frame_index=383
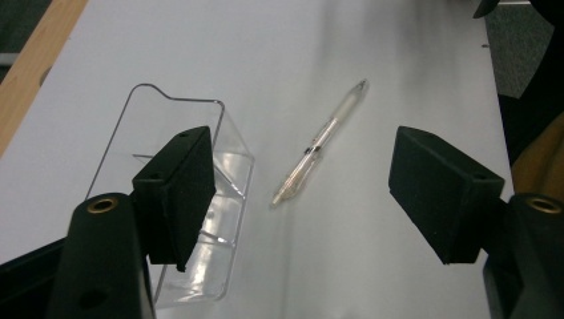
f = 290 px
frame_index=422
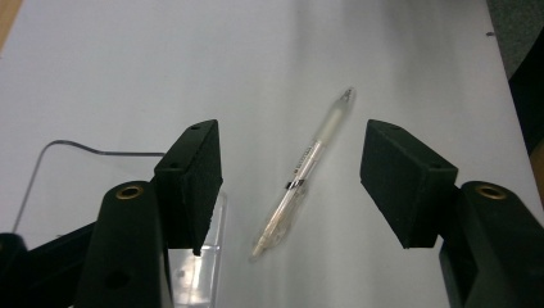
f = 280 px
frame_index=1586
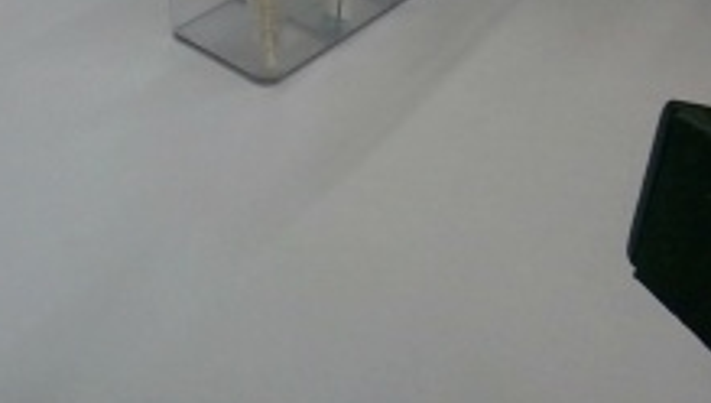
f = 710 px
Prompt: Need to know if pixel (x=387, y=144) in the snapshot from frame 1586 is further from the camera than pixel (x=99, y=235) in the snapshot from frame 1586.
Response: Yes

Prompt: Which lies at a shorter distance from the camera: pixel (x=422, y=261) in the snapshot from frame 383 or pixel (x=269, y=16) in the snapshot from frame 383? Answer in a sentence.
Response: From the camera's viewpoint, the closer of pixel (x=422, y=261) in the snapshot from frame 383 and pixel (x=269, y=16) in the snapshot from frame 383 is pixel (x=422, y=261) in the snapshot from frame 383.

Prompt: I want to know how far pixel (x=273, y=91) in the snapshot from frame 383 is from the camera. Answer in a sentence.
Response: Pixel (x=273, y=91) in the snapshot from frame 383 sits 0.298 meters from the camera.

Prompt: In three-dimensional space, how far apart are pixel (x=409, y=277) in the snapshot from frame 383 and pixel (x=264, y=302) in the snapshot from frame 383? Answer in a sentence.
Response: The vector from pixel (x=409, y=277) in the snapshot from frame 383 to pixel (x=264, y=302) in the snapshot from frame 383 has a length of 0.111 meters.

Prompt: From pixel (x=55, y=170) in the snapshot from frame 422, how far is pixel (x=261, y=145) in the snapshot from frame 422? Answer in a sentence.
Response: A straight line from pixel (x=55, y=170) in the snapshot from frame 422 to pixel (x=261, y=145) in the snapshot from frame 422 would be 0.191 meters long.

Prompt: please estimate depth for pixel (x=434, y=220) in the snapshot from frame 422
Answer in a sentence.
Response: The camera depth at pixel (x=434, y=220) in the snapshot from frame 422 is 0.077 meters.

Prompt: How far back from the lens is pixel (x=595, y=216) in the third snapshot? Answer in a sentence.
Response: The camera's distance to pixel (x=595, y=216) in the third snapshot comes out to 0.244 meters.

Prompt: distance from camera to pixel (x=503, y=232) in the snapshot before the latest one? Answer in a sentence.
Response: The depth of pixel (x=503, y=232) in the snapshot before the latest one is 0.060 meters.

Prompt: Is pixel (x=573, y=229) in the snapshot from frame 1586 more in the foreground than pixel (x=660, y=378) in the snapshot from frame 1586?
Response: No

